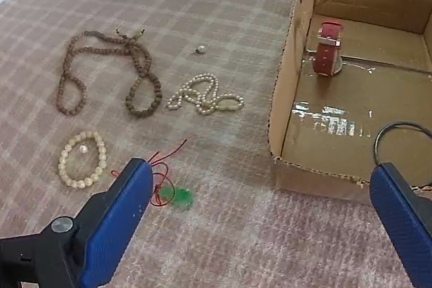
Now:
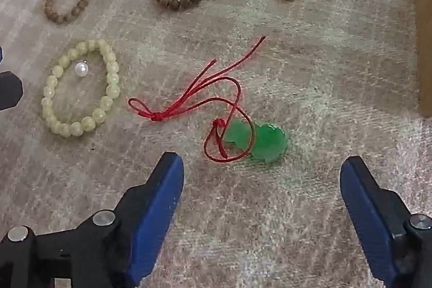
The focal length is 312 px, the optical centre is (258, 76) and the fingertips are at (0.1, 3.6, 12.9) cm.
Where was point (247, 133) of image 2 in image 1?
[172, 192]
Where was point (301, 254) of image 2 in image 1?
[195, 256]
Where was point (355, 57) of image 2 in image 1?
[238, 153]
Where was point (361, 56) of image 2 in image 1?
[242, 152]
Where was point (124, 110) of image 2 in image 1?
[108, 176]
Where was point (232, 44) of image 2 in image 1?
[169, 142]
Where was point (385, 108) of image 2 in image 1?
[250, 183]
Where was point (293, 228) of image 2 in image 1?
[191, 242]
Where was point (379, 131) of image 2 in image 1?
[244, 196]
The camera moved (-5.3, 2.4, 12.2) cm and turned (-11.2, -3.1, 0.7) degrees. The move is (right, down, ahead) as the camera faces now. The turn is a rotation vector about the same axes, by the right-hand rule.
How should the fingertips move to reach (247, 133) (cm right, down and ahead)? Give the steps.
Match in image 1: (172, 192)
Lens distortion: too large to triangulate
Estimated depth ~ 13.9 cm
Right of the camera = (x - centre x) * depth / focal length = (247 - 258) * 13.9 / 312 = -0.5 cm
Down from the camera = (y - centre y) * depth / focal length = (133 - 76) * 13.9 / 312 = 2.5 cm
Offset = (right, down, depth) - fingertips = (-0.5, 2.5, 13.9) - (0.1, 3.6, 12.9) = (-0.6, -1.1, 1.0) cm
Between the fingers? maybe
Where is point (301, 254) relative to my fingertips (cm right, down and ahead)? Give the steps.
Match in image 1: (195, 256)
Lens distortion: too large to triangulate
Estimated depth ~ 11.0 cm
Right of the camera ~ 1.7 cm
Down from the camera ~ 7.2 cm
Offset = (right, down, depth) - fingertips = (1.7, 7.2, 11.0) - (0.1, 3.6, 12.9) = (1.6, 3.6, -1.9) cm
Between the fingers? no
